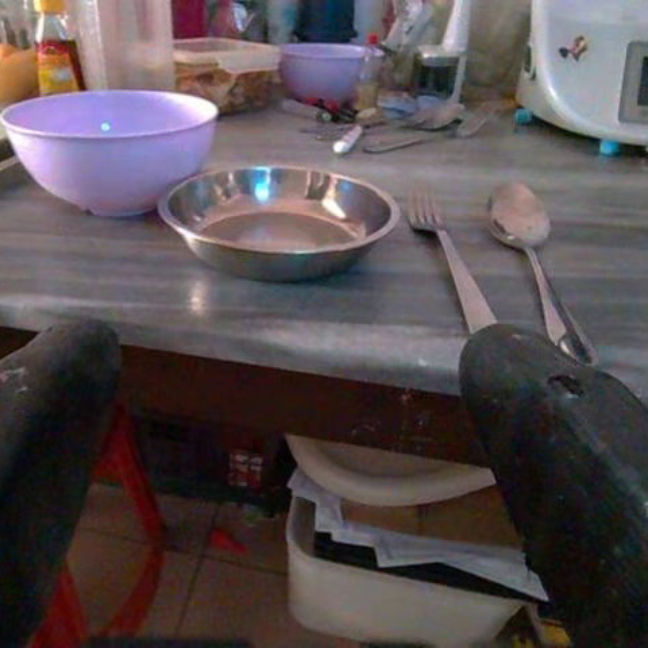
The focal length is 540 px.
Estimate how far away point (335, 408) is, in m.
0.273
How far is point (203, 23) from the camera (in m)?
0.760
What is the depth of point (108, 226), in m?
0.364
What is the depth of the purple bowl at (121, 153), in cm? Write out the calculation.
Physical size ≈ 12.2 cm
Edge pixels: (16, 153), (208, 153)
Apparent size = 208 - 16 = 192 px
Depth = focal length × physical size / apparent size = 540 × 12.2 / 192 = 34.3 cm
